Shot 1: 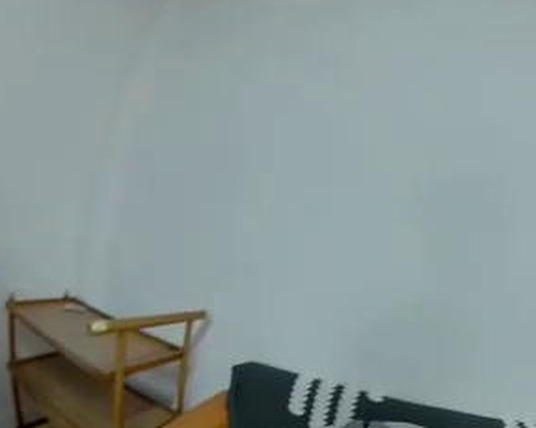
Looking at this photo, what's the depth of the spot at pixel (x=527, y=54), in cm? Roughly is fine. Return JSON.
{"estimate_cm": 48}
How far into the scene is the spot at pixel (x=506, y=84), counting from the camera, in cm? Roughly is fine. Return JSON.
{"estimate_cm": 48}
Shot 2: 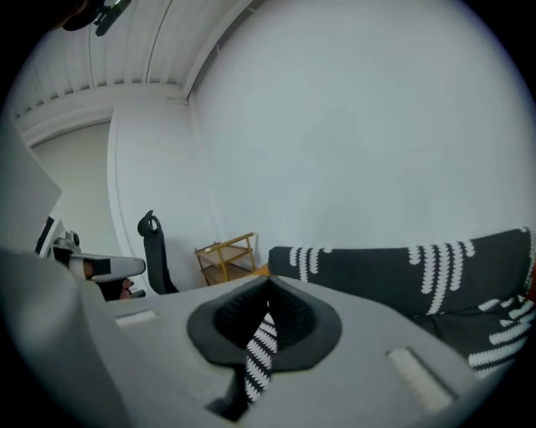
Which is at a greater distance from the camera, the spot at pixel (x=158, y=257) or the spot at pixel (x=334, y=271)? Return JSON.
{"estimate": "spot at pixel (x=158, y=257)"}
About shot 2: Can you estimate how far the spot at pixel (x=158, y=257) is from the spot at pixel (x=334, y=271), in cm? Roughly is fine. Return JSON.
{"estimate_cm": 99}
